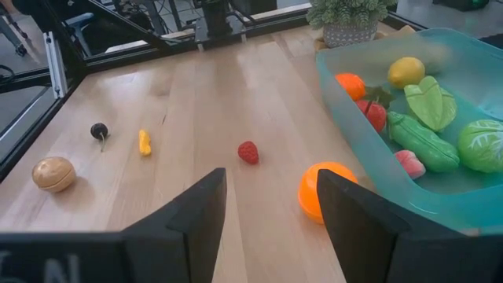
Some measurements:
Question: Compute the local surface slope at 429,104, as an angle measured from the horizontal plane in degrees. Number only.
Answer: 26

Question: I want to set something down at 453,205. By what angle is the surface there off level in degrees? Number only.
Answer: 86

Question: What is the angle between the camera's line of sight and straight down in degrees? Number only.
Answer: 49

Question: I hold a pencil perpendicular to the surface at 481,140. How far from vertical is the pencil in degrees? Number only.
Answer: 35

